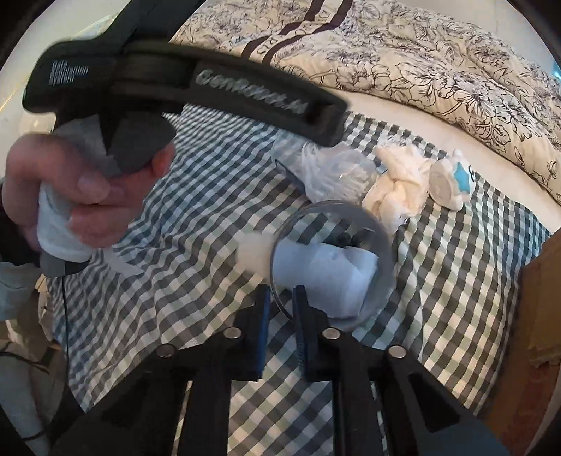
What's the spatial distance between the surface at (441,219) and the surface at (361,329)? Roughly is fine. My estimate is 13 cm.
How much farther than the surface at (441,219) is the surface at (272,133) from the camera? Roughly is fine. 11 cm, approximately.
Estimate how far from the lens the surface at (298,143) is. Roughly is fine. It's about 21 cm away.
